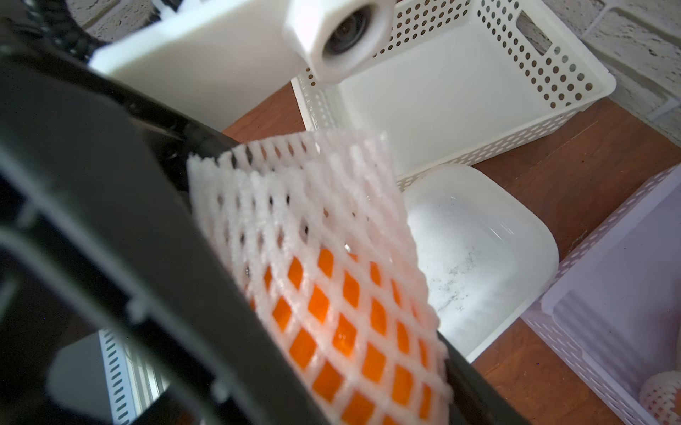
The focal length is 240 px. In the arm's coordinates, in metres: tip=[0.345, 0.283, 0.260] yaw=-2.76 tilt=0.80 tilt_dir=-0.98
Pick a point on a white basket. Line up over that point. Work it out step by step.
White basket: at (445, 89)
Spot straight below the gripper: (368, 306)
Error right in the image ≈ 0.138 m
Error up in the image ≈ 0.308 m
Image right, in the arm's axes = (cos(yaw), sin(yaw)) = (cos(-2.76), sin(-2.76)) = (-0.928, -0.372)
Image up, in the arm's axes = (-sin(yaw), cos(yaw)) = (0.372, -0.928)
Move = error right × image right + error up × image up = 0.138 × (-0.928, -0.372) + 0.308 × (0.372, -0.928) = (-0.013, -0.337) m
Goal = tip + move = (0.345, 0.283) + (-0.013, -0.337) = (0.332, -0.054) m
Distance to move = √((-0.013)² + (-0.337)²) = 0.337 m
Lined up before the move (within 0.02 m)? 0.337 ≥ 0.02, so no
